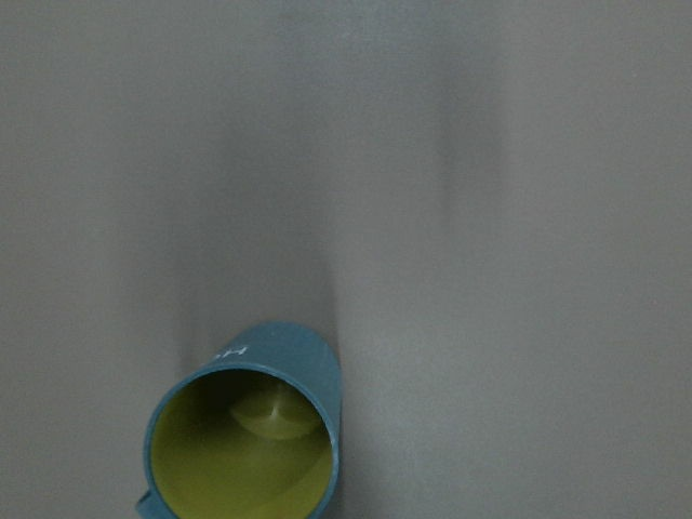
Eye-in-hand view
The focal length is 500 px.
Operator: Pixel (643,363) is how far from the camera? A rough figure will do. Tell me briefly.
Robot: The camera is 0.29 m from pixel (643,363).
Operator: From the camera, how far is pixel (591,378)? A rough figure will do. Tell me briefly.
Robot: The depth is 0.30 m.
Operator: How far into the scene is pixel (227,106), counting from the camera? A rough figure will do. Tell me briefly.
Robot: Somewhere near 0.29 m.
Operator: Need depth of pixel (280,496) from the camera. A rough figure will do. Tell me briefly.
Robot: Maybe 0.25 m.
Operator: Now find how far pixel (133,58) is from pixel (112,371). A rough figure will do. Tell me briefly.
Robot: Roughly 0.19 m in a straight line.
